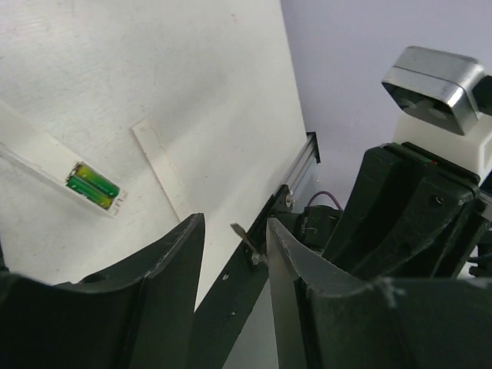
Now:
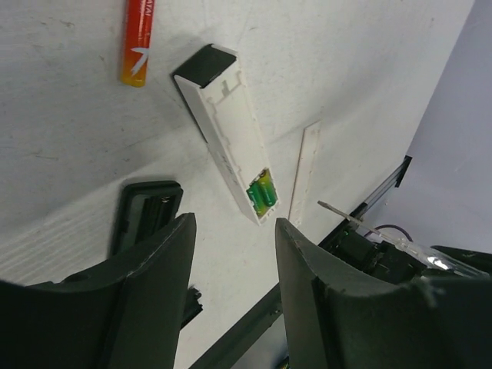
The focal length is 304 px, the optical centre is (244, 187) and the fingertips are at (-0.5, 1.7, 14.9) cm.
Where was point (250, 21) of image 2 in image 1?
out of view
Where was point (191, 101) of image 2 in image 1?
out of view
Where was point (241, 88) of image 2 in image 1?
out of view
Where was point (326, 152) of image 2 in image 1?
[180, 144]
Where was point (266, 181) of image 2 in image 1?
[87, 173]
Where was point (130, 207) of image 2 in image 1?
out of view
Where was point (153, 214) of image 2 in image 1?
out of view
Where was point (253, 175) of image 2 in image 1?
[65, 170]
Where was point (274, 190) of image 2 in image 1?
[107, 181]
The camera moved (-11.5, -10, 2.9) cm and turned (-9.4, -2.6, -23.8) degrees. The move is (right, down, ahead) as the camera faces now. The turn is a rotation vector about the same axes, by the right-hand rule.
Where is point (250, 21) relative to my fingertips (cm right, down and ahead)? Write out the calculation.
Same point in image 1: out of view, so can't triangulate
Depth ≈ 17.0 cm
Right of the camera = (x - centre x) * depth / focal length = (250 - 244) * 17.0 / 304 = 0.3 cm
Down from the camera = (y - centre y) * depth / focal length = (21 - 187) * 17.0 / 304 = -9.3 cm
Offset = (right, down, depth) - fingertips = (0.3, -9.3, 17.0) - (-0.5, 1.7, 14.9) = (0.8, -11.0, 2.1) cm
Between the fingers? no
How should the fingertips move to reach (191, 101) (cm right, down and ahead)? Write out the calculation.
Same point in image 1: out of view, so can't triangulate
Depth ≈ 15.4 cm
Right of the camera = (x - centre x) * depth / focal length = (191 - 244) * 15.4 / 304 = -2.7 cm
Down from the camera = (y - centre y) * depth / focal length = (101 - 187) * 15.4 / 304 = -4.4 cm
Offset = (right, down, depth) - fingertips = (-2.7, -4.4, 15.4) - (-0.5, 1.7, 14.9) = (-2.2, -6.1, 0.5) cm
Between the fingers? no
